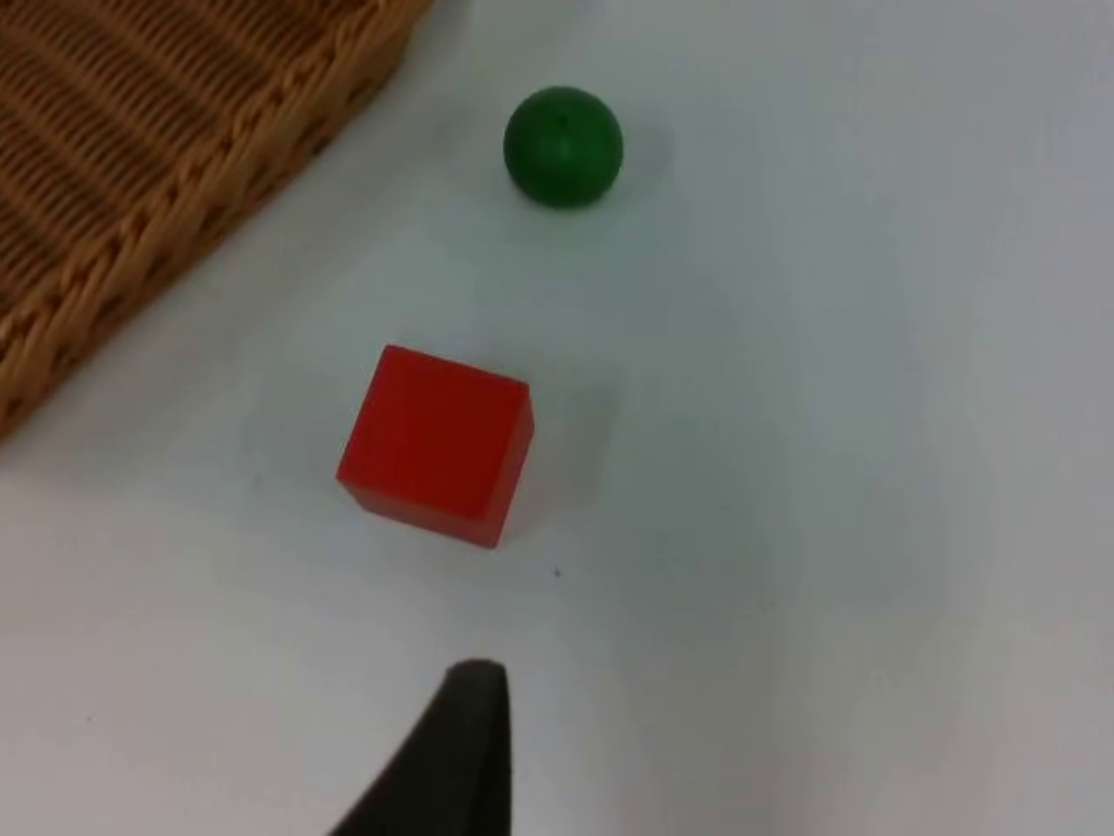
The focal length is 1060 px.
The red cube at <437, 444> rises 5 centimetres from the work surface.
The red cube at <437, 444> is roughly 6 centimetres across.
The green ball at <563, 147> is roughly 4 centimetres across.
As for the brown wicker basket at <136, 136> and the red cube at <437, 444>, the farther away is the brown wicker basket.
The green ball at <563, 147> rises 4 centimetres from the work surface.
